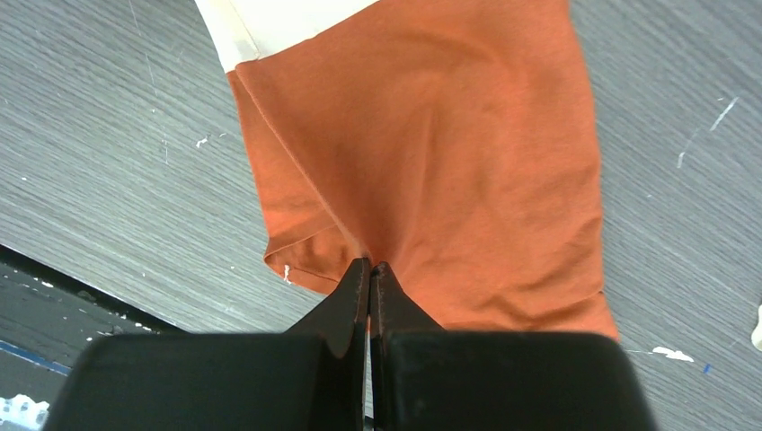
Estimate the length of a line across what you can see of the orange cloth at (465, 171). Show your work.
True size ≈ 17.1 cm
Edges: (259, 191), (600, 159)
Size in pixels = √((600 − 259)² + (191 − 159)²) = 342 px
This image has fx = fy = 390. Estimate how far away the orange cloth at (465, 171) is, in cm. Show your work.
Depth = focal length × true size / size in pixels = 390 × 17.1 / 342 = 19.5 cm
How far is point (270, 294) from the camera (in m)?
0.230
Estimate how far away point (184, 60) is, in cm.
17.9
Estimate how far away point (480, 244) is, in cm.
21.0
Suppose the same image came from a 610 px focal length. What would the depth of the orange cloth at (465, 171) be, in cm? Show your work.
Depth = focal length × true size / size in pixels = 610 × 17.1 / 342 = 30.5 cm
